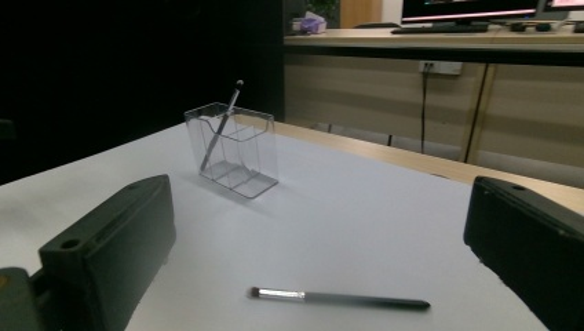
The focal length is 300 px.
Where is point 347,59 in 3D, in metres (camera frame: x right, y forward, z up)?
(0.293, 1.559, 0.547)

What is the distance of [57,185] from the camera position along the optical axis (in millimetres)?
471

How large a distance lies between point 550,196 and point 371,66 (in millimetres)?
1239

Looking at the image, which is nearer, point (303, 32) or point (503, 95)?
point (503, 95)

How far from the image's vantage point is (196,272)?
29.5 cm

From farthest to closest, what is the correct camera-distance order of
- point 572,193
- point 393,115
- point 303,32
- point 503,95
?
point 303,32
point 393,115
point 503,95
point 572,193

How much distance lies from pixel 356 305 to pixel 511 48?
1.003m

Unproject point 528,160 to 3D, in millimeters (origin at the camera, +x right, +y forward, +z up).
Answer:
(1138, 1428, 21)

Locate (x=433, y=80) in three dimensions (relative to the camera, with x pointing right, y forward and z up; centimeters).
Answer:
(65.2, 137.3, 38.8)

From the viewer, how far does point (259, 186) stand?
409 mm

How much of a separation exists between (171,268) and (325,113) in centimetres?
156.0

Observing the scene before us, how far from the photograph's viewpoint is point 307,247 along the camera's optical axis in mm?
315

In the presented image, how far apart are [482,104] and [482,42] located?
0.263m

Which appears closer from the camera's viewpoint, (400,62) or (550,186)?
(550,186)

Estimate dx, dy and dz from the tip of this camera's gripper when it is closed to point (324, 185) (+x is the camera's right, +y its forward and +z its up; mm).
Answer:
(37, 307, -22)

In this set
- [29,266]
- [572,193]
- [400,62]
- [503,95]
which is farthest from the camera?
[400,62]

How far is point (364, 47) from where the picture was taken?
1.115 m

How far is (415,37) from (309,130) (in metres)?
0.951

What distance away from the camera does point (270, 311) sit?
252 mm

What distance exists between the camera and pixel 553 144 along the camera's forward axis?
4.006 feet

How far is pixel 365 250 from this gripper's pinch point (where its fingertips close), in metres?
0.219

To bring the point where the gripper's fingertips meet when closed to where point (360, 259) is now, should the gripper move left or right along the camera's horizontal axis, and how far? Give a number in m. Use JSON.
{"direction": "right", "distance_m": 0.059}

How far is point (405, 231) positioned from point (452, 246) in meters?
0.047

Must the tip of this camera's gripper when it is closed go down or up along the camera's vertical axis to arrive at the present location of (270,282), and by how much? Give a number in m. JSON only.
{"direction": "down", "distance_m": 0.102}

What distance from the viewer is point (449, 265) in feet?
0.918

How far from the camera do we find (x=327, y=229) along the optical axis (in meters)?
0.338

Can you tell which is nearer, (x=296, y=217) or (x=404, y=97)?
(x=296, y=217)
